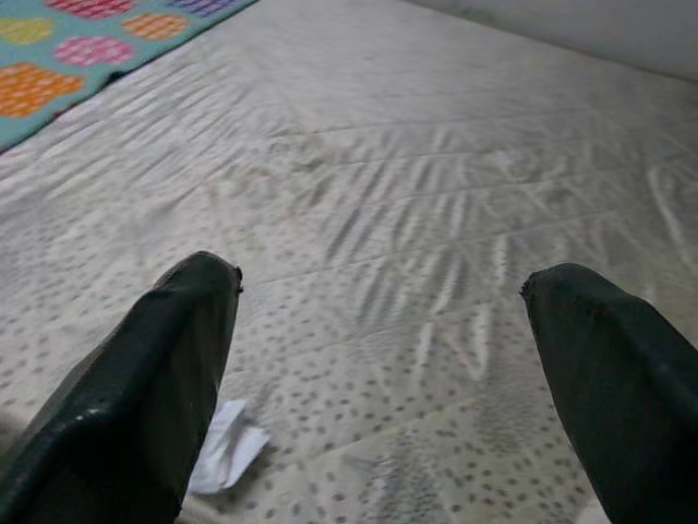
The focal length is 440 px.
Assess if the scrap @ (229, 459) is at a larger distance from the camera than the spot at (429, 44).
Answer:
No.
Work out how far the spot at (374, 309) is from the camera's viewpoint.
Answer:
That's 0.515 meters.
In this image, is the spot at (321, 478) over 0.9 meters away from the camera?
Answer:
No.
the spot at (242, 393) or the spot at (663, 297) nearer to camera
Answer:
The spot at (242, 393), it seems.
How far from the camera would you say the spot at (179, 502) is?
Answer:
Depth: 0.074 meters.
In this picture, how far from the camera is the spot at (165, 372)?
Answer:
Its depth is about 0.063 meters.
